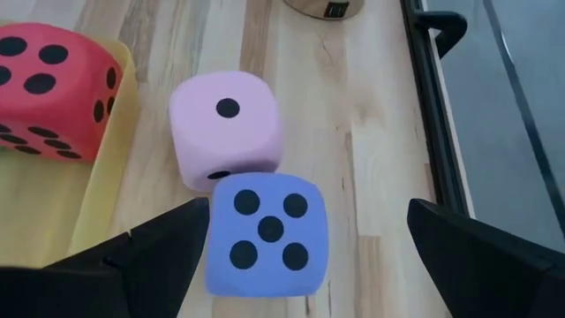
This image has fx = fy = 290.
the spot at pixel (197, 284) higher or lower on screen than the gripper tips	lower
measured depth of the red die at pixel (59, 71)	0.194 m
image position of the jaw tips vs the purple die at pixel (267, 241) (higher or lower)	higher
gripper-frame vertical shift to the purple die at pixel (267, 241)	0.056 m down
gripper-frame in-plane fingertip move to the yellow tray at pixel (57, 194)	0.200 m left, 0.056 m down
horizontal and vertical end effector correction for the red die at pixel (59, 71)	0.164 m left, 0.044 m up
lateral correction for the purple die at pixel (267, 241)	left
